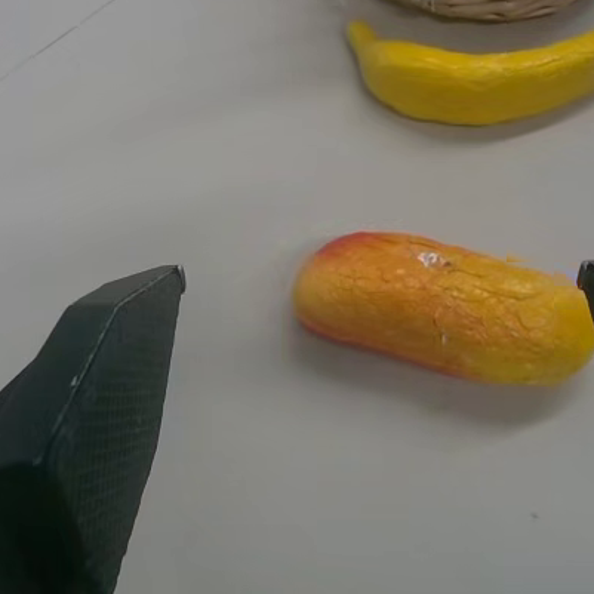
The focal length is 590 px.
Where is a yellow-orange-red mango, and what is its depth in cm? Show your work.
Location: (456, 311)
Opposite edges: (431, 367), (465, 249)
Apparent size = sqrt((465 - 431)^2 + (367 - 249)^2) = 123 px
Physical size: about 4.3 cm
Distance from the camera = focal length * physical size / apparent size = 590 * 4.3 / 123 = 20.6 cm
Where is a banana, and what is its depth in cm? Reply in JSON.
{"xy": [430, 83], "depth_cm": 26.4}
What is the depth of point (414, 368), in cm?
21.1
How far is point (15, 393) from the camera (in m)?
0.062
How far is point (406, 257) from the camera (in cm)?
20.2
